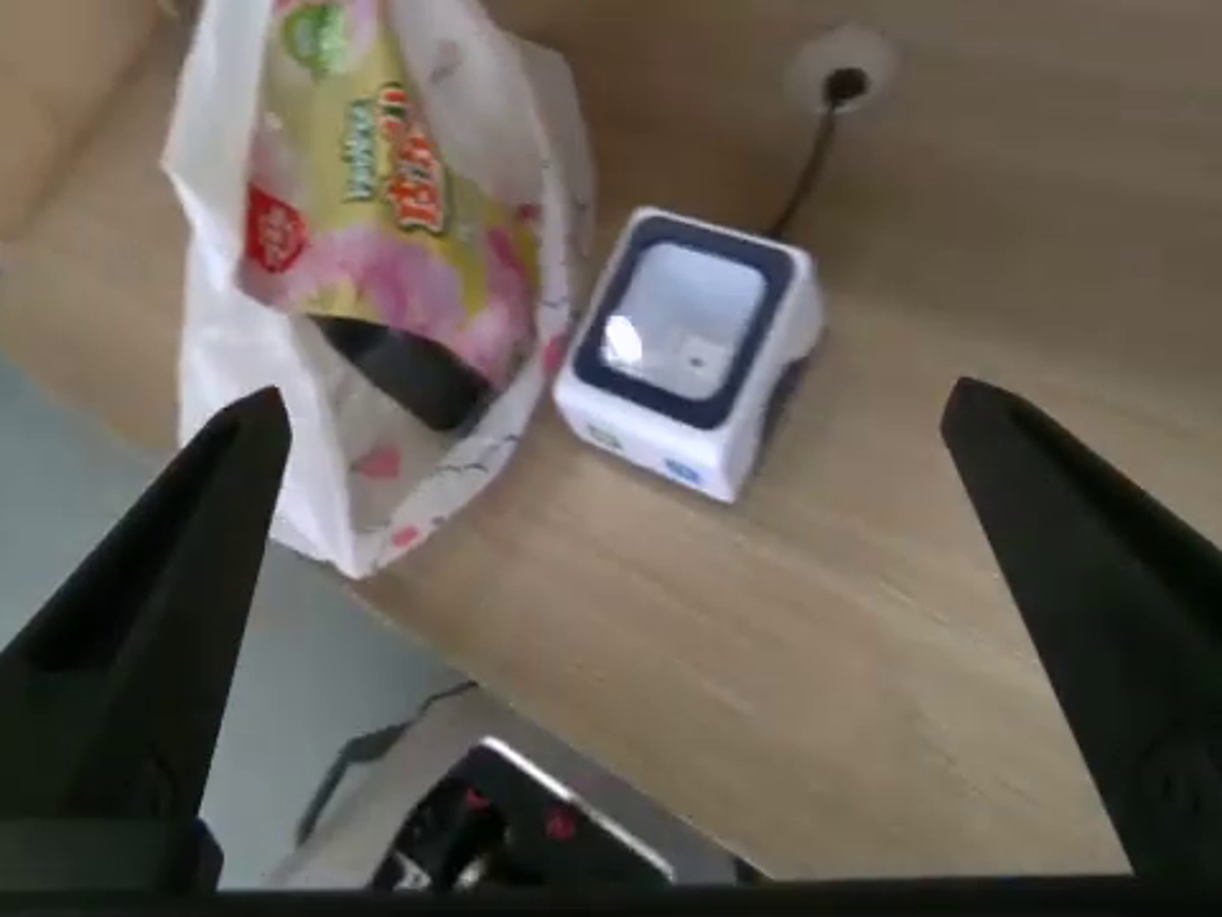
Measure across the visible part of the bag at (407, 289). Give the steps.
Physical size ≈ 20.7 cm
Edges: (187, 289), (579, 289)
Size in pixels = 579 - 187 = 392 px
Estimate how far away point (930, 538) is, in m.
0.377
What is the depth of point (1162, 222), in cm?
38.8
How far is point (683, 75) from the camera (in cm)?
51.2
